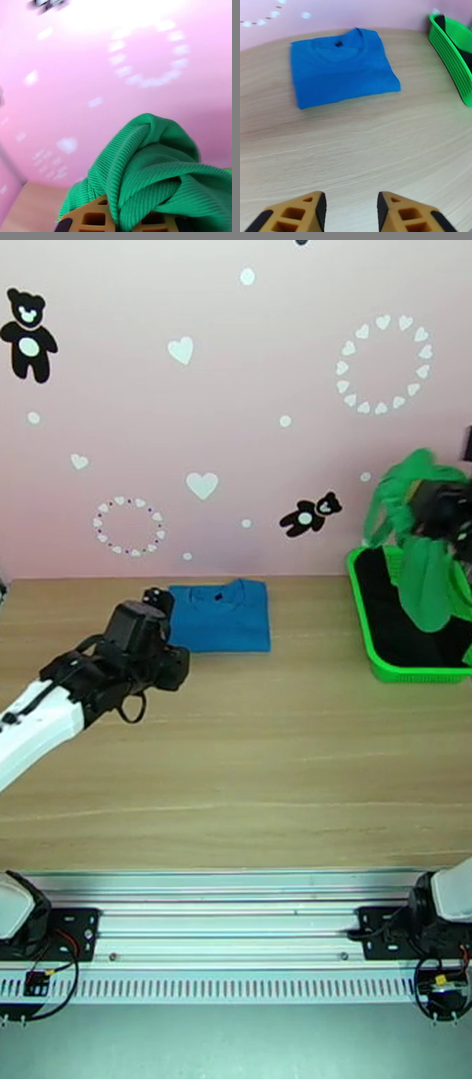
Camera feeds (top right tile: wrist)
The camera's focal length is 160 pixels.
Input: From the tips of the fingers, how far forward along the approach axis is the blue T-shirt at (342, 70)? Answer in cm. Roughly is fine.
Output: roughly 31 centimeters
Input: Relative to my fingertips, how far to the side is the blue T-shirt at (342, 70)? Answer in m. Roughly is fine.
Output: left: 0.02 meters
